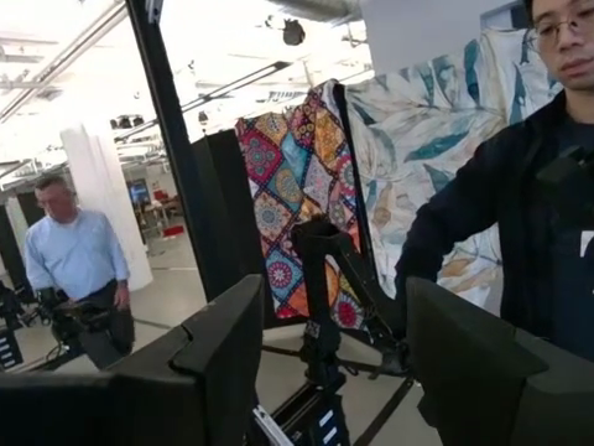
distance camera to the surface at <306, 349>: 94.5 cm
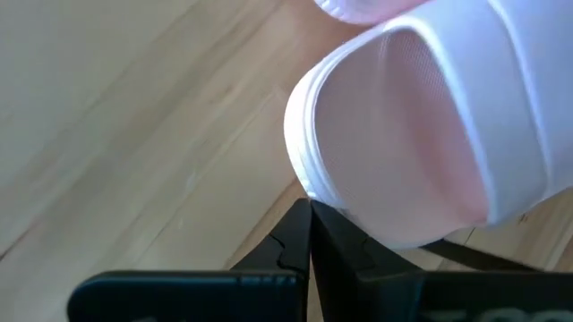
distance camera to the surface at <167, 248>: 10.8 cm
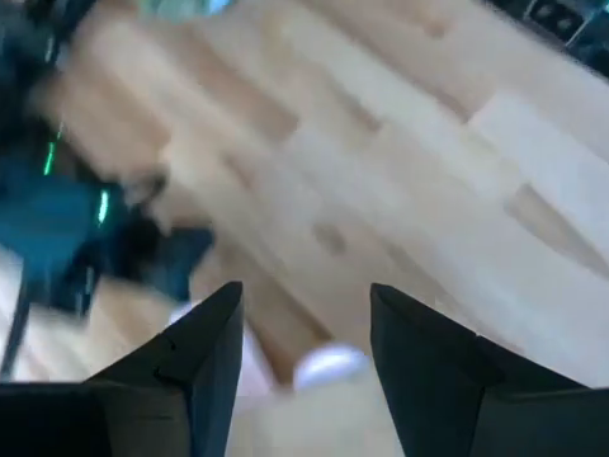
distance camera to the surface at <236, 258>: 40.4 cm
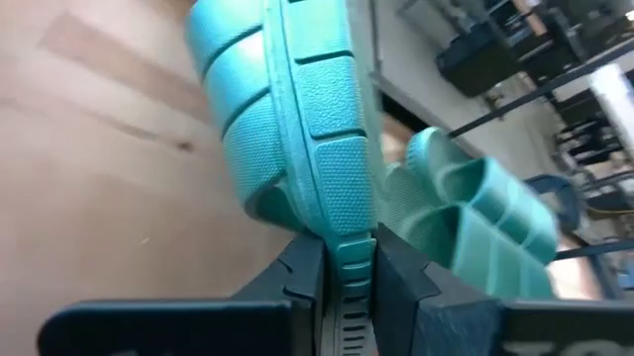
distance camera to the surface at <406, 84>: 258.6 cm
